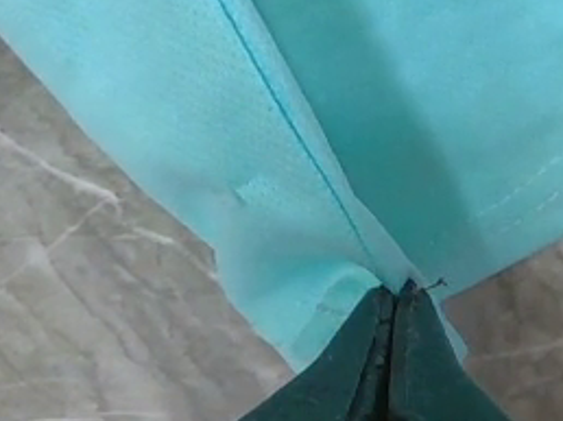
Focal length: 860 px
Q1. Checking: how far is the surface at 339,265 from my camera right now? Roughly is fine.
A1. 6 inches

Q2. Range to the surface at 241,243? Roughly is fine.
A2. 7 inches

Q3. Depth estimate for the surface at 481,232, please. Roughly is fine.
A3. 7 inches

Q4. Which one is closer up, the surface at 14,273 or the surface at 345,352?
A4. The surface at 345,352

